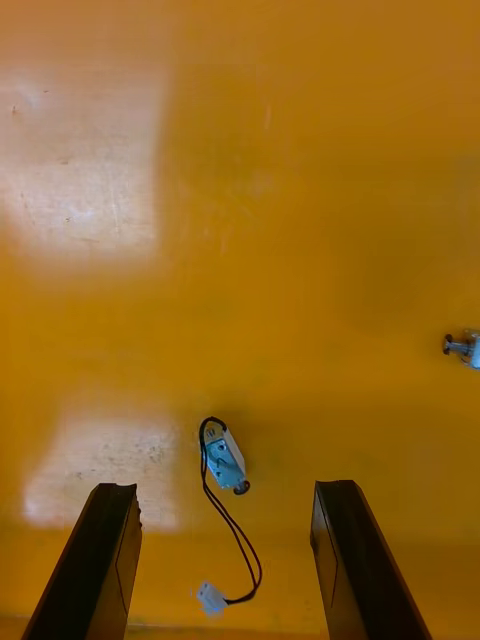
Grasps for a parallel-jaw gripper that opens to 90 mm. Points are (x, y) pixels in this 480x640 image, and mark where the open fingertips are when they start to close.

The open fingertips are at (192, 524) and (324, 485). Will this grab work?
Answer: No

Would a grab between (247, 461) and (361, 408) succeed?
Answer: No

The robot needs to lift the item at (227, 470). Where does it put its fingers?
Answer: [[184, 474], [268, 442]]

